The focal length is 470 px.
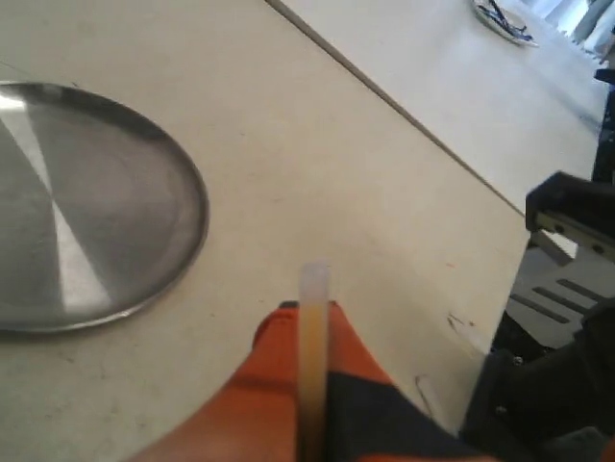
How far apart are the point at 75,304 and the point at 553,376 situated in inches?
16.23

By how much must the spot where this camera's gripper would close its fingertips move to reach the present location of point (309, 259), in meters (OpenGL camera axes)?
(0.002, -0.021, -0.375)

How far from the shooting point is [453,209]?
2.299ft

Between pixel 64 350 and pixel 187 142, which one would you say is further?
pixel 187 142

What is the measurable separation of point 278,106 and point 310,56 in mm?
197

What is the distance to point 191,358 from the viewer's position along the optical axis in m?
0.37

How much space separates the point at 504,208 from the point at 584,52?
1714 millimetres

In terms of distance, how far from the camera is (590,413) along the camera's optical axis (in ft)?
1.32

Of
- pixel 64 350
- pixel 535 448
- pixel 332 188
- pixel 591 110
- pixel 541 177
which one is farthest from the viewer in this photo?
pixel 591 110

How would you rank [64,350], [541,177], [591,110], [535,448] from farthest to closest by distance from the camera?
[591,110] > [541,177] > [535,448] > [64,350]

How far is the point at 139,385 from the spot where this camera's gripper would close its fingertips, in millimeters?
263

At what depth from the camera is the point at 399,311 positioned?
508 mm

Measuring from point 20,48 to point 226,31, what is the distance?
12.07 inches

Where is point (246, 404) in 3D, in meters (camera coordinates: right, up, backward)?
(-0.009, -0.030, -0.072)

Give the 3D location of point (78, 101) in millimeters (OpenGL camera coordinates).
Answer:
(-224, 106, -469)

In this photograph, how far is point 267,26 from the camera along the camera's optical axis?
80.5 cm

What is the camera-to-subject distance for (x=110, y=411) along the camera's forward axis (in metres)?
0.32

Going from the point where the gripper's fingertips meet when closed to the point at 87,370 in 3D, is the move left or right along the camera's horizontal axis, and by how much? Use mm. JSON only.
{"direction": "left", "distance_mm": 151}

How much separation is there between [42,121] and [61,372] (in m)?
0.24

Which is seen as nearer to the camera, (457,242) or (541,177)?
(457,242)

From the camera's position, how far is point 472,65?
1183 mm

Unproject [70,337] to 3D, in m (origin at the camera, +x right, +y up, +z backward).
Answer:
(-0.165, -0.090, -0.334)

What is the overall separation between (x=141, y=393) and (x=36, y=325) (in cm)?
8.4

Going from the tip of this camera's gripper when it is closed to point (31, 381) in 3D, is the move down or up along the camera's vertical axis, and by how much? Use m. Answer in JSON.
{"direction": "down", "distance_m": 0.078}

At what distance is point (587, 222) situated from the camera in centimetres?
36.7

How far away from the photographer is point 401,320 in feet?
1.65

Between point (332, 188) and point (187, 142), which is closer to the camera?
point (187, 142)
